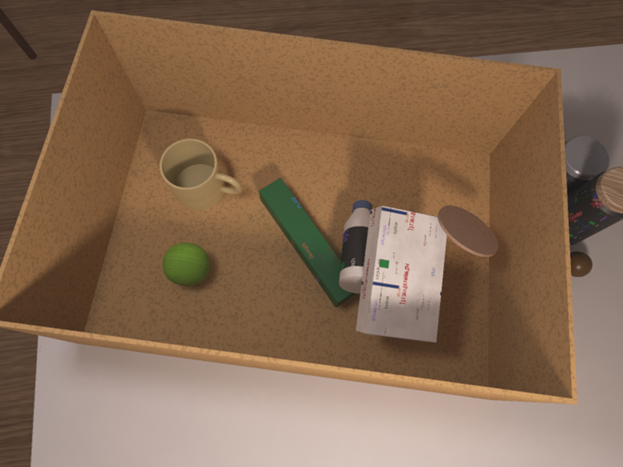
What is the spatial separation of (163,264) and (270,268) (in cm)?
15.7

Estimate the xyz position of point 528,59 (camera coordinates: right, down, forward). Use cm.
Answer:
(39.9, -32.0, 86.1)

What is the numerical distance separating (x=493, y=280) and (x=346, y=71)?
1.231 feet

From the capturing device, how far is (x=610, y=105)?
0.834 metres

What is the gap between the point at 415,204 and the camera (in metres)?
0.760

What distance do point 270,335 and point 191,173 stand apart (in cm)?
29.0

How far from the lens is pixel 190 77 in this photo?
2.289 ft

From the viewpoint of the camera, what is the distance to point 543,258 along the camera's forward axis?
558 millimetres

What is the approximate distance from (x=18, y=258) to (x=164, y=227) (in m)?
0.246

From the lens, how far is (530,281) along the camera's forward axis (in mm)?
584

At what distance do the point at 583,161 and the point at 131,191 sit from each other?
0.694m

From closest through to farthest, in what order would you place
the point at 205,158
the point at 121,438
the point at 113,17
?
the point at 113,17 → the point at 121,438 → the point at 205,158

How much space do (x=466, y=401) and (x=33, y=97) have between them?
165.1 cm

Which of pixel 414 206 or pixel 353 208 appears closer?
pixel 353 208

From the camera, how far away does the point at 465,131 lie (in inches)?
29.03

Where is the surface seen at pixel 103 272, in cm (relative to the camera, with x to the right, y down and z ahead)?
(-31.6, 5.9, 71.1)

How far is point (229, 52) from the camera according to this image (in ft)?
2.078

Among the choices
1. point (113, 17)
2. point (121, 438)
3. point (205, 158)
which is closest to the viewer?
point (113, 17)

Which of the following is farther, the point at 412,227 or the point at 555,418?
the point at 555,418

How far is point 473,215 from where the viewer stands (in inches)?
25.75

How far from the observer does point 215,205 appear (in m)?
0.750

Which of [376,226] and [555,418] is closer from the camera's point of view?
[376,226]

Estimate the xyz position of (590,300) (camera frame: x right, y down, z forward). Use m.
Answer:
(0.430, 0.102, 0.720)
